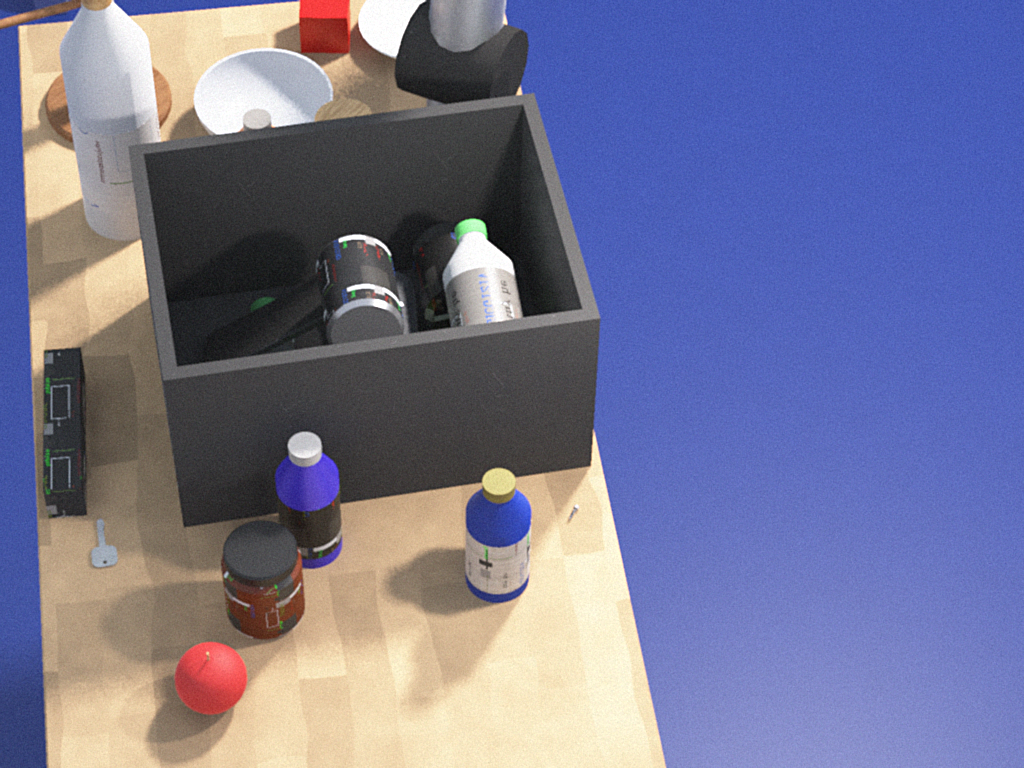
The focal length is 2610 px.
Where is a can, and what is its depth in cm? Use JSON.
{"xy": [358, 290], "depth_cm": 245.3}
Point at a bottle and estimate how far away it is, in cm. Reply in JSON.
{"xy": [310, 500], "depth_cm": 239.3}
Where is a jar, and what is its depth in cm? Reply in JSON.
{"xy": [263, 580], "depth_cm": 234.9}
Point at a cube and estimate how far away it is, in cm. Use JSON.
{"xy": [324, 26], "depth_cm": 289.7}
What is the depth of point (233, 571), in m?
2.354
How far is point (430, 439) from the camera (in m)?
2.476
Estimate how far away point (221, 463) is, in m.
2.441
